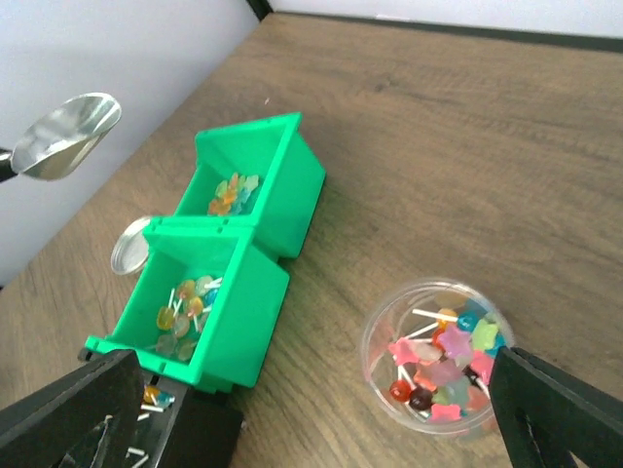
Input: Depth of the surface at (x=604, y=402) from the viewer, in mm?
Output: Somewhere near 64mm.
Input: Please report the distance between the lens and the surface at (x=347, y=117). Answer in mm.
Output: It's roughly 438mm from the lens.
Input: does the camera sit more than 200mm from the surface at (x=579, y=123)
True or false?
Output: true
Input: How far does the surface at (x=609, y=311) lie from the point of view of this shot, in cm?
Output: 22.5cm, roughly.
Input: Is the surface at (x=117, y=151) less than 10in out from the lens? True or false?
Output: false
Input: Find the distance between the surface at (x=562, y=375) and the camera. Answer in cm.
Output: Maybe 7.3cm.
